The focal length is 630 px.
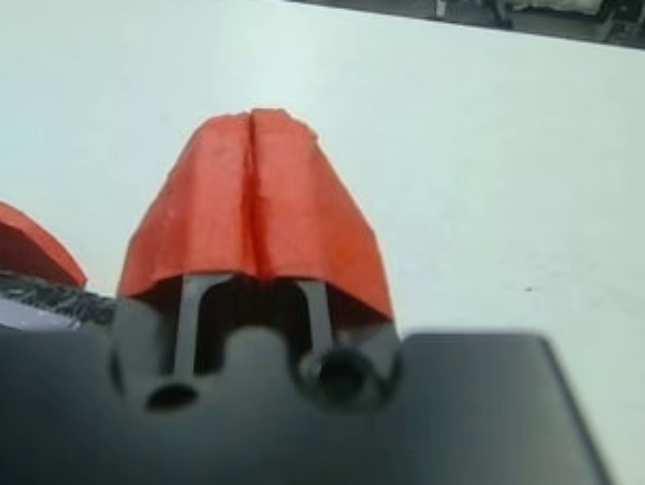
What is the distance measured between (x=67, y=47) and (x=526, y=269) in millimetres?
434

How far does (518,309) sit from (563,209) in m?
0.108

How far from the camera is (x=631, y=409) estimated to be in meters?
0.244

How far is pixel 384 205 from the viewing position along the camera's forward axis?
1.152ft

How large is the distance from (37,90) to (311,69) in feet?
0.745

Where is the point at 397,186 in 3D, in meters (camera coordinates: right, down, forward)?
(0.042, -0.033, 0.371)

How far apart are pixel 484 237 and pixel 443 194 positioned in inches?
1.78

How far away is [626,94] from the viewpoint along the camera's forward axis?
0.554 meters

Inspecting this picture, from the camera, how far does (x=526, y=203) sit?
0.372m

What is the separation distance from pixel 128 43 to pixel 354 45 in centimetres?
21.7

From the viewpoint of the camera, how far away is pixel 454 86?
537 mm

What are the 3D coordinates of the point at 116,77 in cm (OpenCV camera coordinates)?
(-16.5, -13.2, 48.4)

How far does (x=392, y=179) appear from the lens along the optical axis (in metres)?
0.379

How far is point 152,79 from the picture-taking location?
0.486m

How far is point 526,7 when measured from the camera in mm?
3074

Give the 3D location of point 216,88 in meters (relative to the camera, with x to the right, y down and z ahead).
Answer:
(-0.083, -0.120, 0.481)

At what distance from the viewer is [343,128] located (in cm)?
43.3

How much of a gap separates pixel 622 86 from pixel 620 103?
0.180 ft
